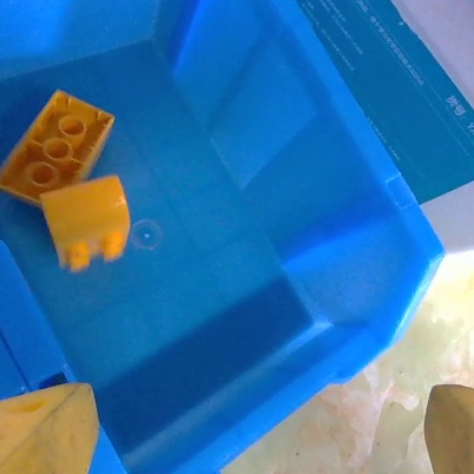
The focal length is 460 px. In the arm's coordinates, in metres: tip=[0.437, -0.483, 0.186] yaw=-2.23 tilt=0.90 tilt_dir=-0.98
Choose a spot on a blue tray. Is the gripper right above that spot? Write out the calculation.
Blue tray: pixel (282, 257)
Where the gripper would land: (145, 384)
Offset right in the picture ≈ 0.073 m
Offset up in the picture ≈ 0.074 m
Picture right, in the arm's axes = (cos(yaw), sin(yaw)) = (cos(-2.23), sin(-2.23)) = (-0.612, -0.790)
Picture up, in the arm's axes = (-sin(yaw), cos(yaw)) = (0.790, -0.612)
Move = offset right × picture right + offset up × picture up = 0.073 × (-0.612, -0.790) + 0.074 × (0.790, -0.612) = (0.014, -0.103) m
New position = tip + move = (0.437, -0.483) + (0.014, -0.103) = (0.451, -0.586) m
Distance to move = √(0.014² + (-0.103)²) = 0.104 m
Lined up (within 0.02 m)? 0.104 ≥ 0.02, so no
